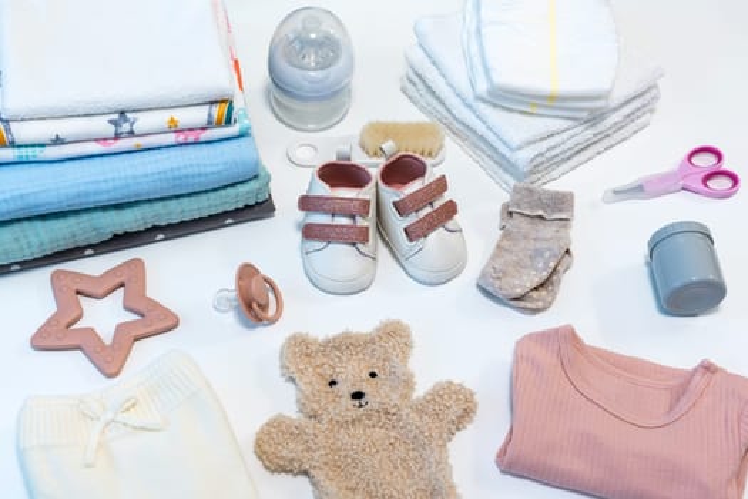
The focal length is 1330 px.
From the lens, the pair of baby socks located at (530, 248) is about 1040 millimeters away.
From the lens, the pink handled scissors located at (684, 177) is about 1100 millimeters away.
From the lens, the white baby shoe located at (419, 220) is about 1018 millimeters away.
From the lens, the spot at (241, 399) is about 973 millimeters away.
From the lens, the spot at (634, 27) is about 1224 millimeters away.
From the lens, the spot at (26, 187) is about 970 millimeters away.
